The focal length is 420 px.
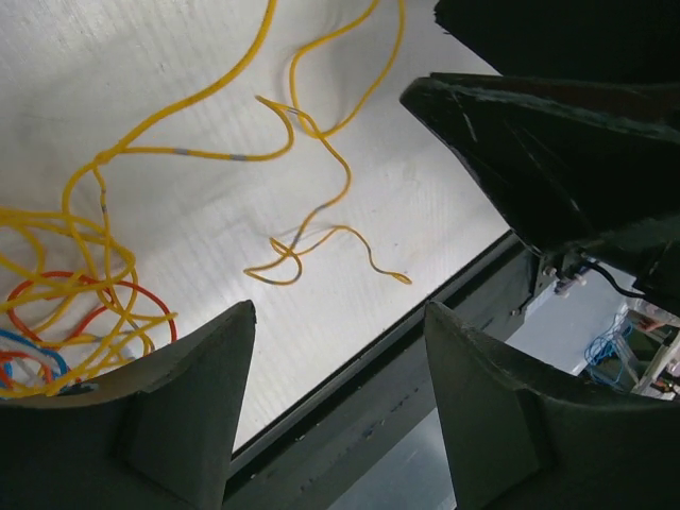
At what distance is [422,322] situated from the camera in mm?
334

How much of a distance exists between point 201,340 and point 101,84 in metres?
0.085

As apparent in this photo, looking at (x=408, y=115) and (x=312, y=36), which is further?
(x=408, y=115)

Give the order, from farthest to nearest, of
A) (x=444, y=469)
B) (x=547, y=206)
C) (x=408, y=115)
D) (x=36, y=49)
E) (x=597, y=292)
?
(x=597, y=292) > (x=444, y=469) > (x=408, y=115) > (x=547, y=206) > (x=36, y=49)

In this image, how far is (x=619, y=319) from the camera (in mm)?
843

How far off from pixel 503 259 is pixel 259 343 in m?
0.241

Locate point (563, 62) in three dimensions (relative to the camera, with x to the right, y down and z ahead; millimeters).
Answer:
(85, -77, 159)

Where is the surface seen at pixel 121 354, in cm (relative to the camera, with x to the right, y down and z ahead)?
(-9.2, 3.9, 17.3)

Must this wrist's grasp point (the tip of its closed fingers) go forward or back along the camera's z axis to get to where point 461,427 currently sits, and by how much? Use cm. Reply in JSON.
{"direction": "back", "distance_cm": 4.7}

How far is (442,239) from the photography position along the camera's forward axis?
11.41 inches

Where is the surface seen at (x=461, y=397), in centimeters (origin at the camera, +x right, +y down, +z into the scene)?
(2.9, 3.3, 10.2)

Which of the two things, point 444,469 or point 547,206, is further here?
point 444,469

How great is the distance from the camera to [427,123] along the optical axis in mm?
147

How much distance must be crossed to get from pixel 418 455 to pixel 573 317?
1.033 ft

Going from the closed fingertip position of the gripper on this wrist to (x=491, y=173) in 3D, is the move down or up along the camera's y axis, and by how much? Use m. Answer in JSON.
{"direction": "up", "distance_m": 0.049}

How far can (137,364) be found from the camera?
0.088 m

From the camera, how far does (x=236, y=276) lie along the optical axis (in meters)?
0.193

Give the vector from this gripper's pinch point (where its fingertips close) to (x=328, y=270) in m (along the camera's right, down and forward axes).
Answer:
(-0.006, -0.012, 0.081)

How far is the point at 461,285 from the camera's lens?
1.134 ft

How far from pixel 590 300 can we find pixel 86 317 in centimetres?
65.3

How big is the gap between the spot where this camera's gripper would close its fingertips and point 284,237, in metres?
0.063

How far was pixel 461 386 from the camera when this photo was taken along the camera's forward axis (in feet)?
0.333

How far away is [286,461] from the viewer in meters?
0.297

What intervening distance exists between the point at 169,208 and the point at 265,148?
1.76 inches

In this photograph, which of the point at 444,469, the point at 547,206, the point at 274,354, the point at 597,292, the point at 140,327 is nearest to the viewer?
the point at 547,206

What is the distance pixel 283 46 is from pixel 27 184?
9.7 cm

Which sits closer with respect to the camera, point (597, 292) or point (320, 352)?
point (320, 352)
